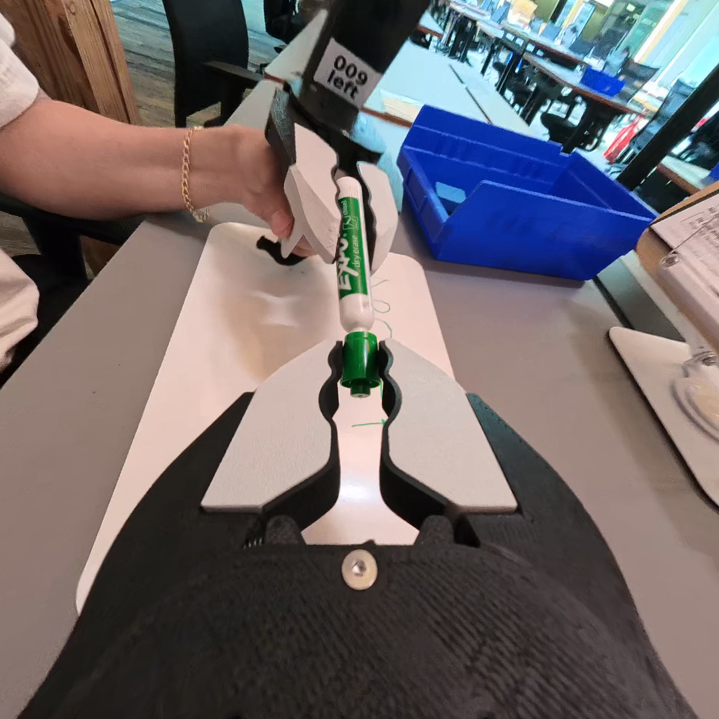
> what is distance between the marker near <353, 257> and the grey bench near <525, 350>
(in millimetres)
The distance is about 254 mm.
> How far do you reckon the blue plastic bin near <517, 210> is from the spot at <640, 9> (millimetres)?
The distance is about 7532 mm.
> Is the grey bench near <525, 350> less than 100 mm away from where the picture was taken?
no
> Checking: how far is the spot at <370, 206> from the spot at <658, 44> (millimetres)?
7656 mm
